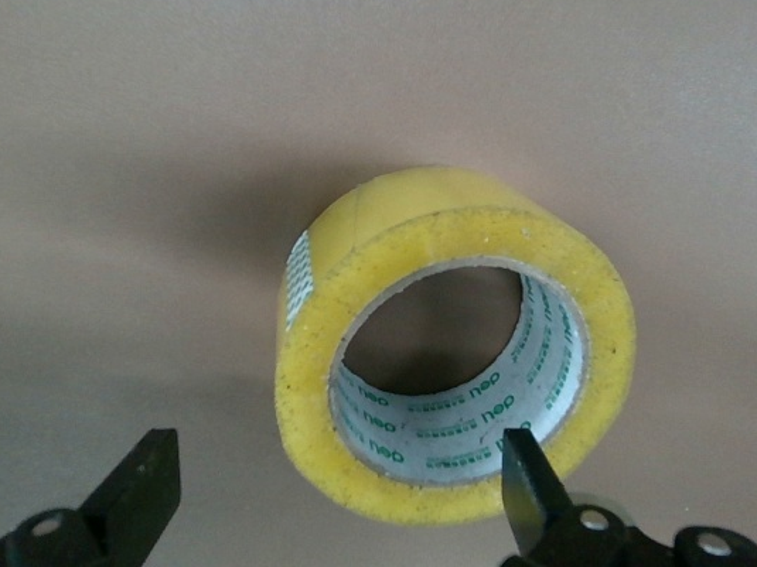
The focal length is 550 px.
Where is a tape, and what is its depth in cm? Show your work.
Location: (408, 460)
Edge pixels: (279, 345), (634, 345)
Size in pixels = 634 - 279 = 355 px
Real size ≈ 10.3 cm
Distance from the camera = focal length × real size / size in pixels = 550 × 10.3 / 355 = 16.0 cm
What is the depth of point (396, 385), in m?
0.207
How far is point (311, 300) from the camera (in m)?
0.138
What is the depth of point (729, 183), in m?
0.199
